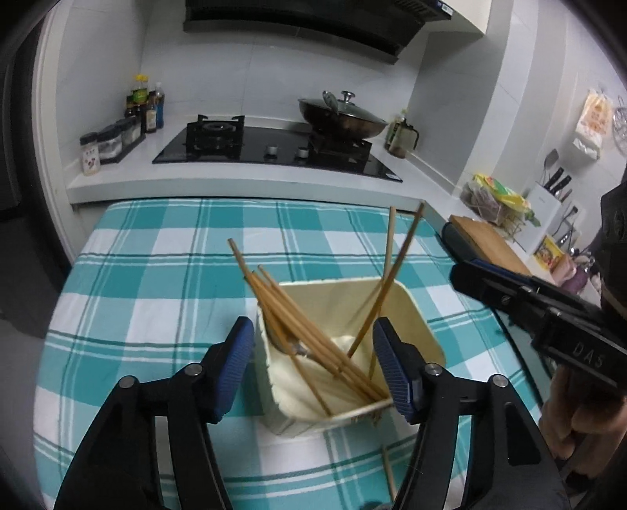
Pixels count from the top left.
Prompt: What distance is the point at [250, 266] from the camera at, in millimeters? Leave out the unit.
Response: 398

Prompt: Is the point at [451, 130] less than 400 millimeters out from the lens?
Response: Nope.

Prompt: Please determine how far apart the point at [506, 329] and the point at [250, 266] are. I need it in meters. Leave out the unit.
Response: 0.570

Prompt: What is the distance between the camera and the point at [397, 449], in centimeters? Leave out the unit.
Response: 21.8

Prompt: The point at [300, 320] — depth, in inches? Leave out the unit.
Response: 8.2

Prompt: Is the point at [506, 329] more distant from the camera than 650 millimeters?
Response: Nope.

